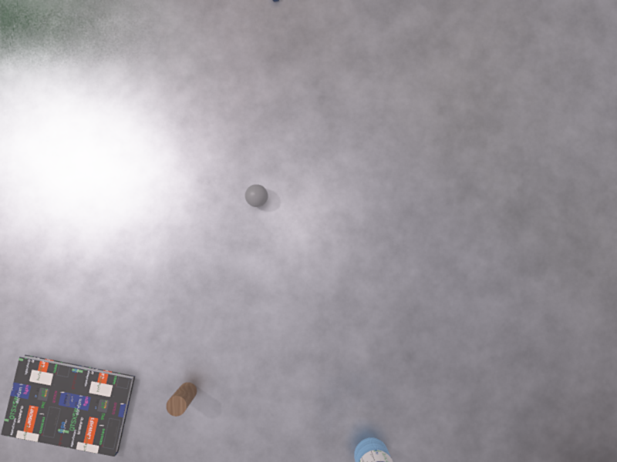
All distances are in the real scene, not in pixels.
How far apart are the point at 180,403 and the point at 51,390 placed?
235 millimetres

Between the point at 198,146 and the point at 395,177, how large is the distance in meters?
0.36

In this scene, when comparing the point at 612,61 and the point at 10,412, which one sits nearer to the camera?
the point at 10,412

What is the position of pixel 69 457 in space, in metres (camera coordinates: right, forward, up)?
(-0.408, 0.634, -0.388)

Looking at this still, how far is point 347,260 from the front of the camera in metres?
0.66

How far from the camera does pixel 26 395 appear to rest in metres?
0.62

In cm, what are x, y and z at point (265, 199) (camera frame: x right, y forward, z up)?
(-7.3, 63.5, 5.5)

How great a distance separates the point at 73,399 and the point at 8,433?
0.392 feet

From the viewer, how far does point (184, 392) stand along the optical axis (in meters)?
0.60

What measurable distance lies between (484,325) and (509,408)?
0.498 feet

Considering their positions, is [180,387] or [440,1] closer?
[180,387]

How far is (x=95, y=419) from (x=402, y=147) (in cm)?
71.0

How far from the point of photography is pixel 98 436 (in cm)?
62.3

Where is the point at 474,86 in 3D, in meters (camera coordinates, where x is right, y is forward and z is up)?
(0.306, 0.683, 0.266)

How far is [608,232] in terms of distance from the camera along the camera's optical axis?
676mm

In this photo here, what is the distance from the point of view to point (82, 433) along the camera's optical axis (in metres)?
0.62

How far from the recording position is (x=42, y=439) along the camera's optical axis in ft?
2.04

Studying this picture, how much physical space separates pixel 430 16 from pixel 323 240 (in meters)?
0.46

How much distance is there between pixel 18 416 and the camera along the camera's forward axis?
0.62 metres

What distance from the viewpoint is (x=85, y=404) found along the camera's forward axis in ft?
2.05
